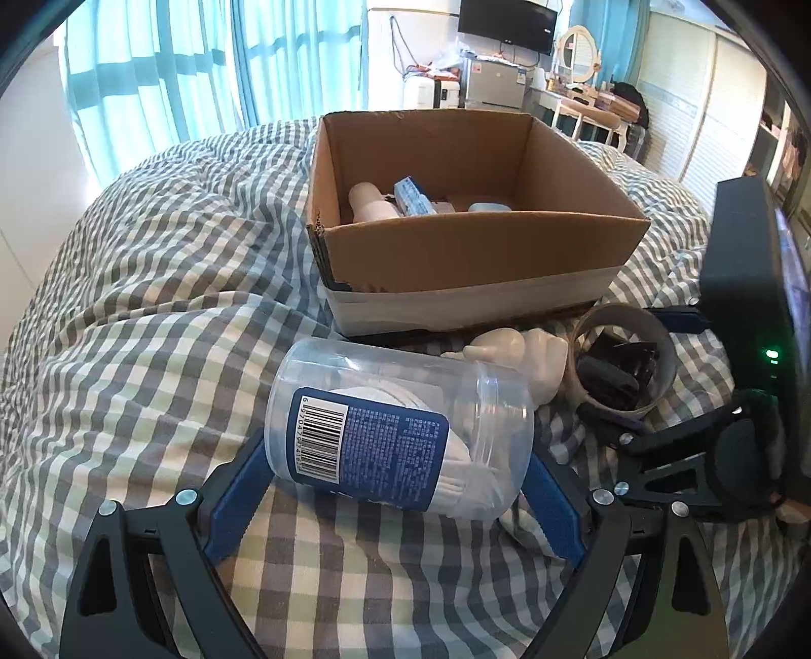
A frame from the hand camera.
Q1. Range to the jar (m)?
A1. 0.088 m

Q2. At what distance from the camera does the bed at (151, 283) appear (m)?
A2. 0.147 m

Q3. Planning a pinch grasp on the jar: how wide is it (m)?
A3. 0.050 m

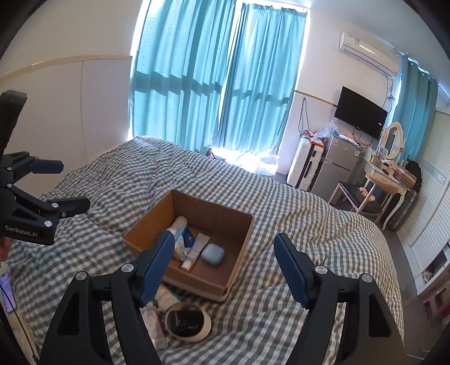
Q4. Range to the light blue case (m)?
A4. 0.381 m

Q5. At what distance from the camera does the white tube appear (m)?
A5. 0.395 m

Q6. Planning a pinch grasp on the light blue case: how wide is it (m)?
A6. 0.049 m

